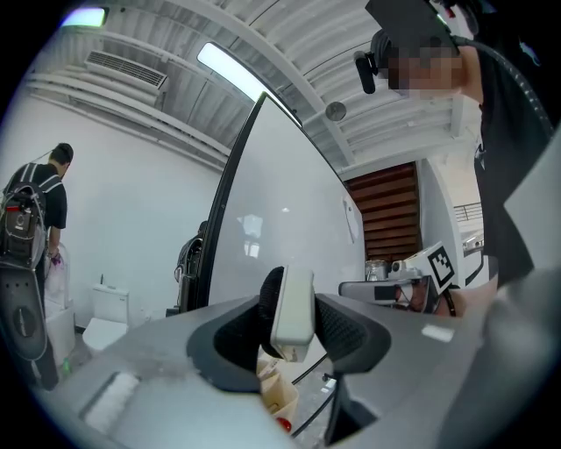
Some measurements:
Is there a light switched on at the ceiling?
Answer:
Yes, there is.
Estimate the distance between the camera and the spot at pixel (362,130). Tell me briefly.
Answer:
Its depth is about 1.29 m.
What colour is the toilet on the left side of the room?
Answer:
The toilet is white.
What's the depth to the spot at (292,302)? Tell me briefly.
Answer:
I'd estimate 0.09 m.
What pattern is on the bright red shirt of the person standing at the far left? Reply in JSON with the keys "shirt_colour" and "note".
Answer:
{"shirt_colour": "black", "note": "The person at the far left is wearing a dark shirt, not a bright red one."}
